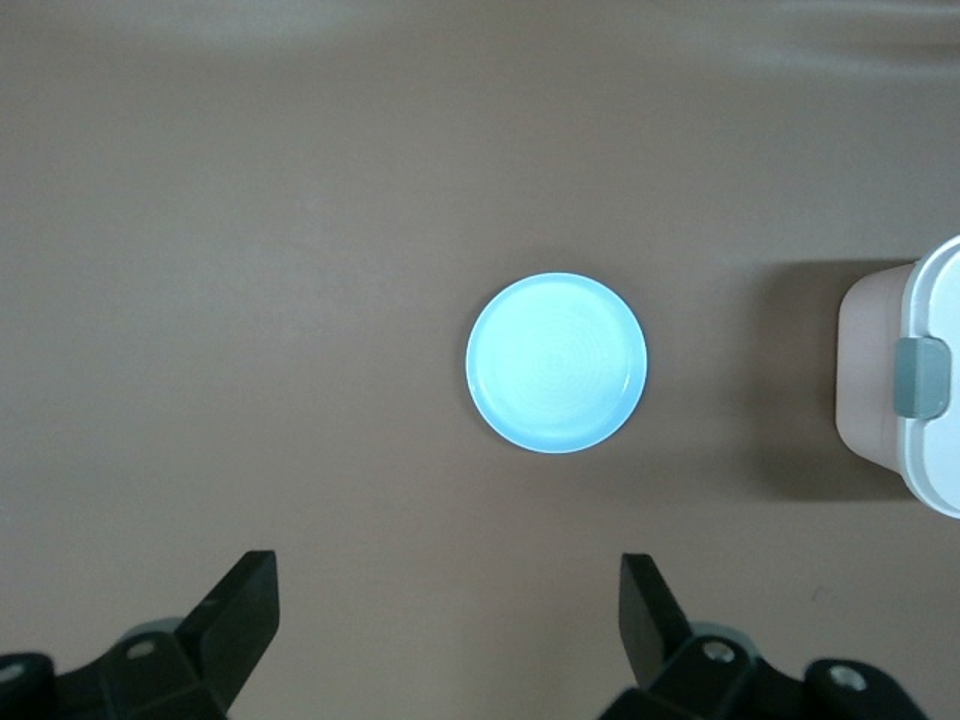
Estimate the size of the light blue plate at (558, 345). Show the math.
Real size ≈ 18.6 cm
Edge pixels: (467, 363), (647, 363)
Apparent size = 647 − 467 = 180 px
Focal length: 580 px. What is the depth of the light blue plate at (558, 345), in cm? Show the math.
Distance from the camera = focal length × real size ÷ apparent size = 580 × 18.6 ÷ 180 = 59.9 cm
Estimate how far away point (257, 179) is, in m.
0.600
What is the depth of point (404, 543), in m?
0.626
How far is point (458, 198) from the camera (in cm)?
60.3
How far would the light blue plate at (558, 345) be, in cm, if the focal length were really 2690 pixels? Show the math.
Distance from the camera = focal length × real size ÷ apparent size = 2690 × 18.6 ÷ 180 = 278.0 cm
